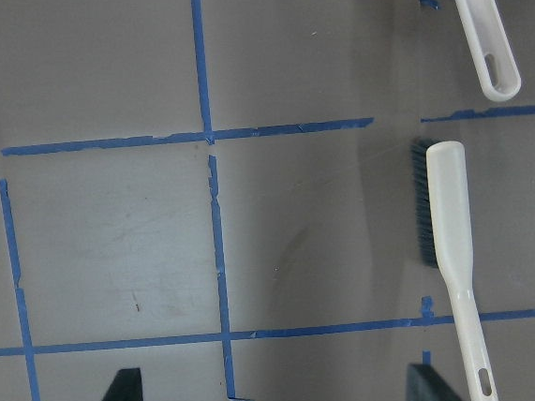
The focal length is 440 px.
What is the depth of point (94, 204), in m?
0.502
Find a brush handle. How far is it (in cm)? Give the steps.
Position in the image: (498, 74)
Edges: (470, 51), (507, 40)
Size in pixels = √((507 − 470)² + (51 − 40)²) = 39 px
Physical size ≈ 3.4 cm
Depth = focal length × physical size / size in pixels = 440 × 3.4 / 39 = 38.4 cm
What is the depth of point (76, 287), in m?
0.523
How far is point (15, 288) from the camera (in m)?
0.523
